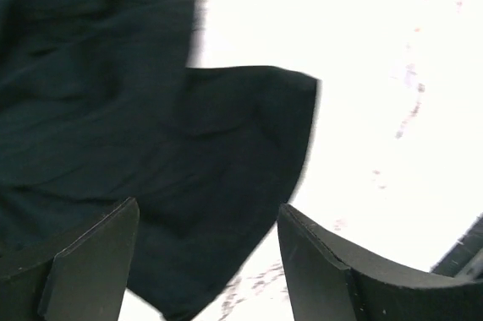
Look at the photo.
Query: Could you work out how far sideways the hand has to go to line up with the black fabric garment located at (75,108) in inches? No need to be exact. Use signs: + is right.
Result: -3
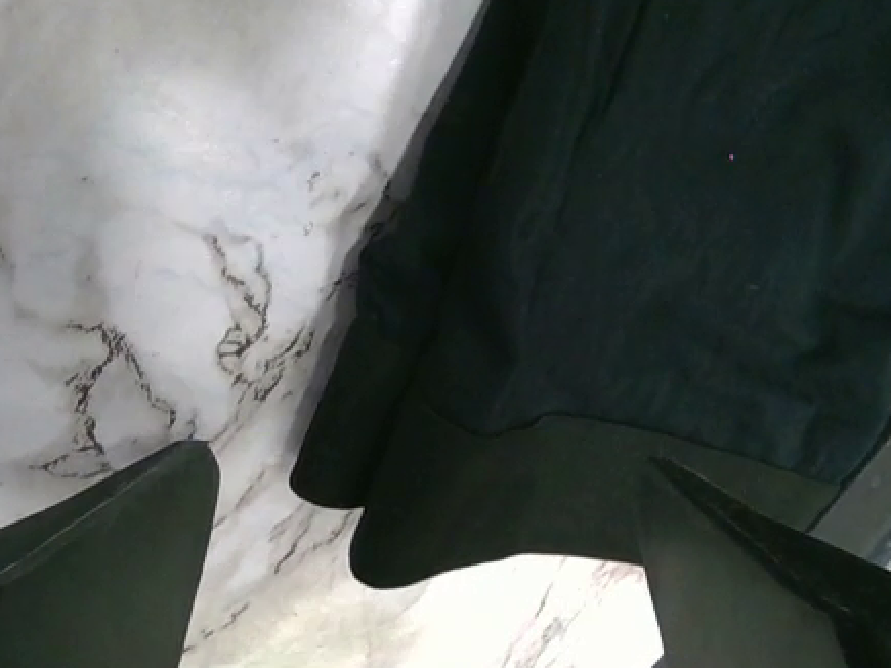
Query: Could you work out how far sideways the hand has to go to line up with the black cloth located at (754,115) in inches? No need to be exact. Positive means right.
Result: +3
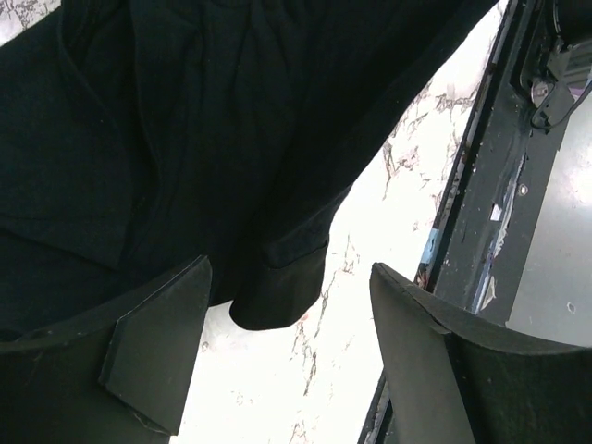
Query: Could you work out how far sideways the hand has to go to line up with the black fabric garment located at (176,129) in inches? No need to be exact. Count right as positive.
Result: -2
